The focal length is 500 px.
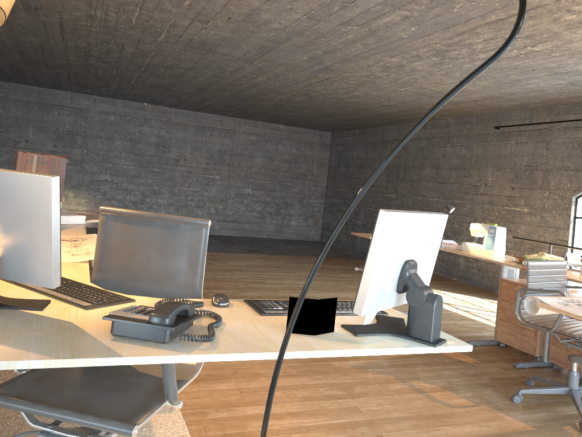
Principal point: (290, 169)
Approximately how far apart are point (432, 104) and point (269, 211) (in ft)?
17.3

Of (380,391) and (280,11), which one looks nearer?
(380,391)

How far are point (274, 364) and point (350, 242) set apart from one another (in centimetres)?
748

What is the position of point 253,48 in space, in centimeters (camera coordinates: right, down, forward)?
(-38, -124, 514)

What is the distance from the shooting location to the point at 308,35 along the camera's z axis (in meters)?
4.50

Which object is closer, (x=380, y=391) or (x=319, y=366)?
(x=380, y=391)

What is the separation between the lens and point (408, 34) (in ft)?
13.7

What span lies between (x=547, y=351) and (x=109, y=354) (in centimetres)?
369

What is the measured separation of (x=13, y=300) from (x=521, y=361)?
3.72 metres

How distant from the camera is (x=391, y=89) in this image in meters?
6.38

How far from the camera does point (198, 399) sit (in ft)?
8.63

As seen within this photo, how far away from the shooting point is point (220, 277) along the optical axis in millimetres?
5883

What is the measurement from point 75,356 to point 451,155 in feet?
24.8

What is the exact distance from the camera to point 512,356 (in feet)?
13.1

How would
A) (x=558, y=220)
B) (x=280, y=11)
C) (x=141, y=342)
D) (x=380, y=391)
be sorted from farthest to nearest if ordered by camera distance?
(x=558, y=220), (x=280, y=11), (x=380, y=391), (x=141, y=342)

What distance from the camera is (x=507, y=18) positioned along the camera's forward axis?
11.8ft

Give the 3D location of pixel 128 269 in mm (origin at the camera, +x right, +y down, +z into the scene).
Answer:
(-600, 369, 1847)

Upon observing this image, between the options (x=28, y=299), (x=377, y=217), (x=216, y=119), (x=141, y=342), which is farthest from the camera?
(x=216, y=119)

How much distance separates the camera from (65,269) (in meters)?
2.00

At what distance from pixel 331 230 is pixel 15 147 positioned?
263 inches

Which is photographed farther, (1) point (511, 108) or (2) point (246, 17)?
(1) point (511, 108)

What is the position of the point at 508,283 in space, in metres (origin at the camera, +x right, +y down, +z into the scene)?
(1.81, 0.95, 4.17)

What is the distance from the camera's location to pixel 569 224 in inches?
235
